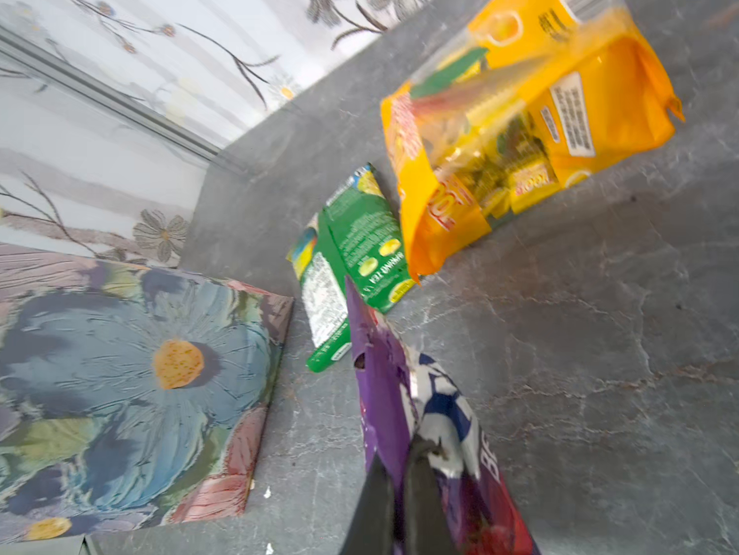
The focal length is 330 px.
- Am I right that the spot at pixel x=60, y=494 is closer to the camera than the spot at pixel x=315, y=533, or not?
A) No
B) Yes
- B
- What's the distance between the spot at pixel x=60, y=494 and the spot at pixel x=318, y=190?
A) 19.3 cm
B) 32.5 cm
- B
- Depth of the spot at pixel x=318, y=190 from the viewer?
A) 11.4 cm
B) 42.0 cm
C) 6.0 cm
D) 21.9 cm
- B
- What distance is the spot at pixel x=211, y=38 from the camera at?
A) 177.4 cm
B) 97.7 cm
C) 53.8 cm
D) 322.0 cm
- C
- Identify whichever of the spot at pixel x=616, y=83 and the spot at pixel x=510, y=36 lies farther from the camera.
A) the spot at pixel x=510, y=36
B) the spot at pixel x=616, y=83
- A
